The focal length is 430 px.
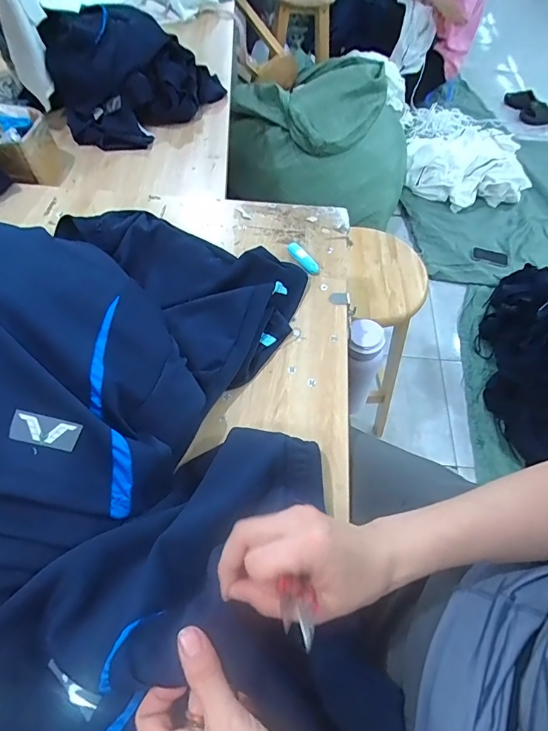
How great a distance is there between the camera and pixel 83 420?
14.88 inches

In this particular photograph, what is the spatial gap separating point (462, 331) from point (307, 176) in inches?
31.01

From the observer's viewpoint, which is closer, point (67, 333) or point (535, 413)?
point (67, 333)

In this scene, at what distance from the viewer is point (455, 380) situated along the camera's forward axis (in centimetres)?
145.5

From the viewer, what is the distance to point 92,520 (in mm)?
382

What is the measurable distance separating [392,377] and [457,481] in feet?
2.239

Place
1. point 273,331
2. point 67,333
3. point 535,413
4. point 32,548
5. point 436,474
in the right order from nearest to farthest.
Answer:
point 32,548 < point 67,333 < point 436,474 < point 273,331 < point 535,413

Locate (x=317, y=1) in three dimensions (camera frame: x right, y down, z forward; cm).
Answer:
(15.5, -129.7, 152.3)

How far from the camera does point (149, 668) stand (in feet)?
0.891

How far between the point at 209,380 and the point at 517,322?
1285 mm

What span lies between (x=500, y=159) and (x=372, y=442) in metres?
1.828

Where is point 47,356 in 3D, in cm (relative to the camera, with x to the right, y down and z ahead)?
(-20.5, -0.8, 38.7)

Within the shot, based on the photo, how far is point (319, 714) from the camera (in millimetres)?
308

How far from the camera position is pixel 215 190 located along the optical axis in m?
0.771

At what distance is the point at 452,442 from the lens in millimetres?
1342

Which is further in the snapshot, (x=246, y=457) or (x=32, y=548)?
(x=246, y=457)

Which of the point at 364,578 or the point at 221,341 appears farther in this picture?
the point at 221,341

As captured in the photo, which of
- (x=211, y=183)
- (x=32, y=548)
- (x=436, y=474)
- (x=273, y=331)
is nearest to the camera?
(x=32, y=548)

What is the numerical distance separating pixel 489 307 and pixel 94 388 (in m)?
1.570

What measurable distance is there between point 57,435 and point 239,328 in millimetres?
249

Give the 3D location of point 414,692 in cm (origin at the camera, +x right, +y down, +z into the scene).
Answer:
(10.9, 25.5, 33.3)

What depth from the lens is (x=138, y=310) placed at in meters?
0.477

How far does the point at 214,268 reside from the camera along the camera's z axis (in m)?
0.628
